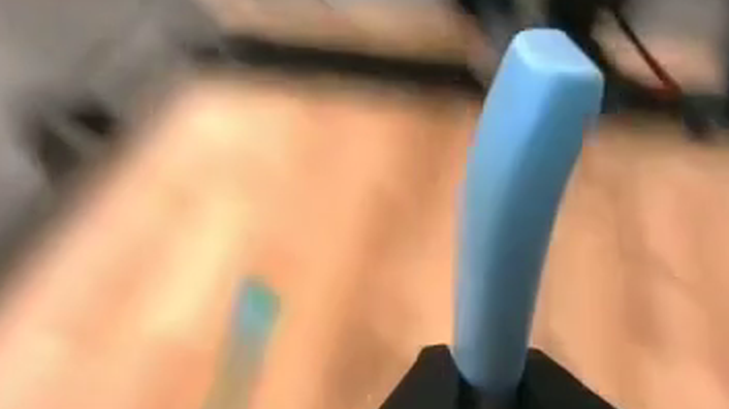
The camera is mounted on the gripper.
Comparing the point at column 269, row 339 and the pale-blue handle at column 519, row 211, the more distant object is the point at column 269, row 339.
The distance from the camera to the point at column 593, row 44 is 23 in.
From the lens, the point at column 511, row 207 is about 3 in away.
